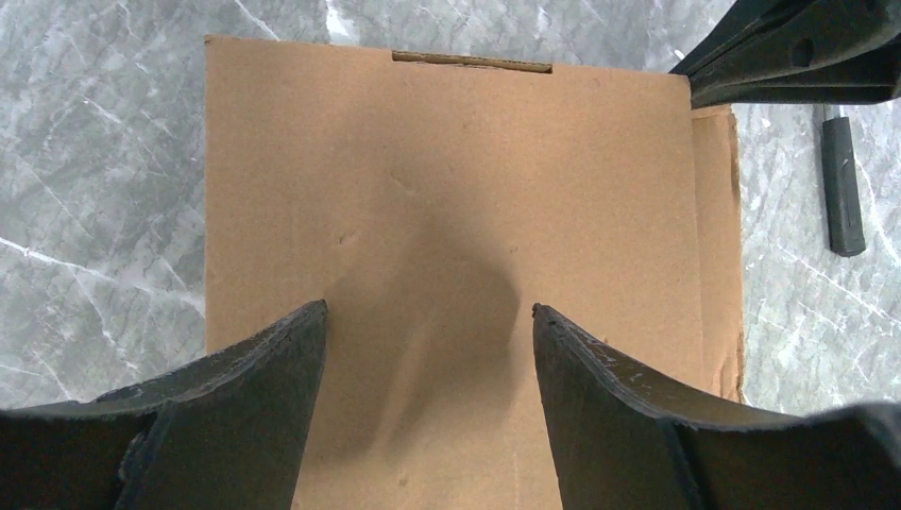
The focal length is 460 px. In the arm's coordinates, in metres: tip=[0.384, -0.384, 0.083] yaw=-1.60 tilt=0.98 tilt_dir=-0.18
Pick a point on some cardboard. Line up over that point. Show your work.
Cardboard: pixel (442, 190)
Going straight down, the gripper lands at: (427, 311)
Gap right in the image ≈ 0.004 m
Gap up in the image ≈ 0.041 m
Image right, in the arm's axes = (cos(yaw), sin(yaw)) = (cos(-1.60), sin(-1.60)) = (-0.029, -1.000)
Image up, in the arm's axes = (-sin(yaw), cos(yaw)) = (1.000, -0.029)
Move = gap right × image right + gap up × image up = 0.004 × (-0.029, -1.000) + 0.041 × (1.000, -0.029) = (0.041, -0.005) m
Target = tip + move = (0.384, -0.384) + (0.041, -0.005) = (0.425, -0.389) m
Length of the move = √(0.041² + (-0.005)²) = 0.041 m
Lined up already (within 0.02 m)? 0.041 ≥ 0.02, so no
